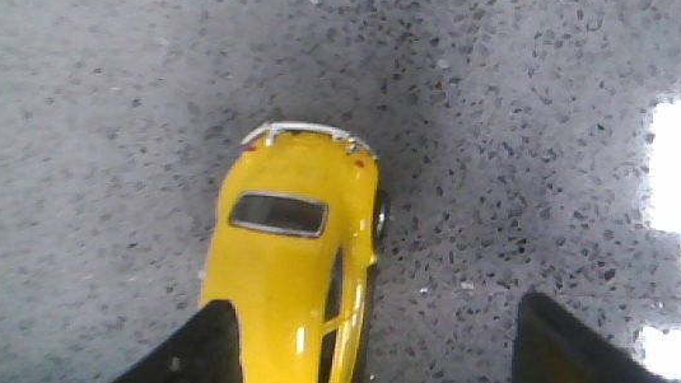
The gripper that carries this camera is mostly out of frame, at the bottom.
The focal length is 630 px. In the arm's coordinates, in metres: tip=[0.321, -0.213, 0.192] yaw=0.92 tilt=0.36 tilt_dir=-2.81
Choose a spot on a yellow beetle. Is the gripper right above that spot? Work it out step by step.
Yellow beetle: pixel (303, 205)
Where the gripper would land: (438, 268)
Offset right in the picture ≈ -0.028 m
Offset up in the picture ≈ 0.022 m
Picture right, in the arm's axes = (cos(yaw), sin(yaw)) = (cos(0.92), sin(0.92)) = (0.606, 0.796)
Picture up, in the arm's axes = (-sin(yaw), cos(yaw)) = (-0.796, 0.606)
Move = offset right · picture right + offset up · picture up = -0.028 · (0.606, 0.796) + 0.022 · (-0.796, 0.606) = (-0.034, -0.009) m
Target = tip + move = (0.321, -0.213) + (-0.034, -0.009) = (0.287, -0.222) m
Distance to move = √((-0.034)² + (-0.009)²) = 0.035 m
Lined up (within 0.02 m)? 0.035 ≥ 0.02, so no
